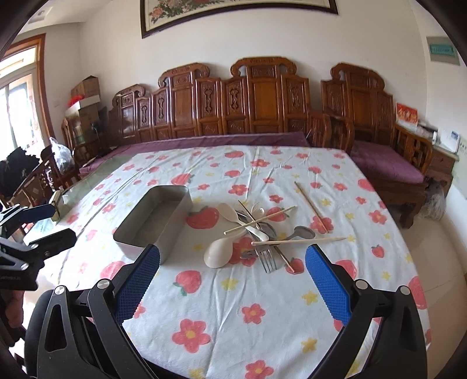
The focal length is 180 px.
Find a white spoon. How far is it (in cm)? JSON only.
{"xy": [219, 252], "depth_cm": 30.6}
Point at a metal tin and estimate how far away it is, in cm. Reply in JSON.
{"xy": [156, 221], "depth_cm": 42.0}
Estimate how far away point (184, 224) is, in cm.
40.4
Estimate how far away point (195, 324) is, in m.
0.216
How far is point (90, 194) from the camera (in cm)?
60.2
